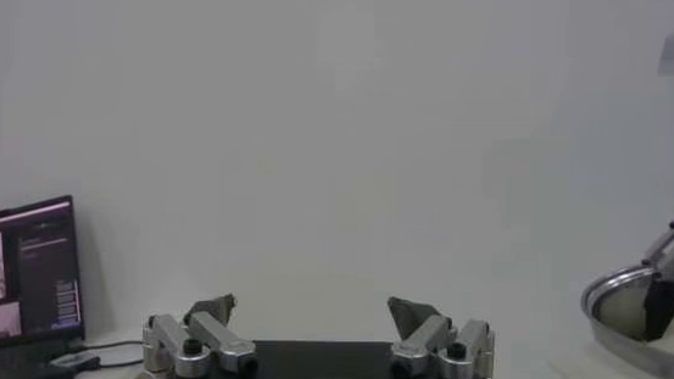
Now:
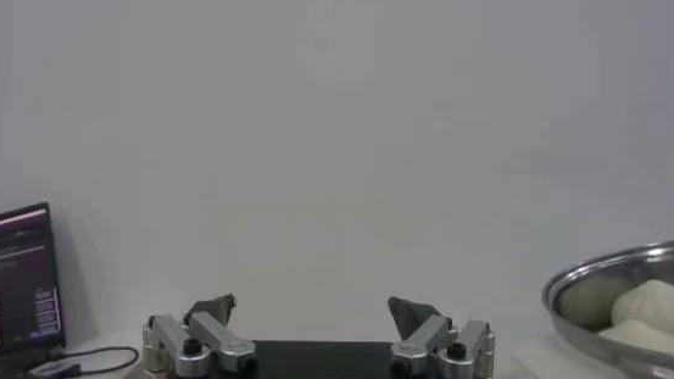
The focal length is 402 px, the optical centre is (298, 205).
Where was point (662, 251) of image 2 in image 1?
out of view
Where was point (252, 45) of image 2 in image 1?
[278, 41]
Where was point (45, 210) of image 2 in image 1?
[69, 202]
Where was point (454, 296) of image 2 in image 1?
[479, 302]
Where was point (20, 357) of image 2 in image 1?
[40, 348]
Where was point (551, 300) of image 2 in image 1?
[590, 307]
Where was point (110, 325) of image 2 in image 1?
[128, 320]
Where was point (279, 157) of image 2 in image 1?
[302, 155]
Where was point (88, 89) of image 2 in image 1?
[113, 83]
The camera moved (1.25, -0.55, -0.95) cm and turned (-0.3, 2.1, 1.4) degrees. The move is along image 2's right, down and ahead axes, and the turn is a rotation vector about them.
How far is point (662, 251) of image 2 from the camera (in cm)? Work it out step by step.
In image 1: out of view, so can't triangulate
Depth: about 41.1 cm
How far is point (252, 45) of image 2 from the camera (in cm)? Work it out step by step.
In image 1: (278, 41)
Lens distortion: small
Corrected for the turn = (278, 41) rotated by (0.3, -2.1, -1.4) degrees = (259, 39)
Disparity in x = 259 - 252 = 7 px, too small to triangulate
Depth: about 65.5 cm
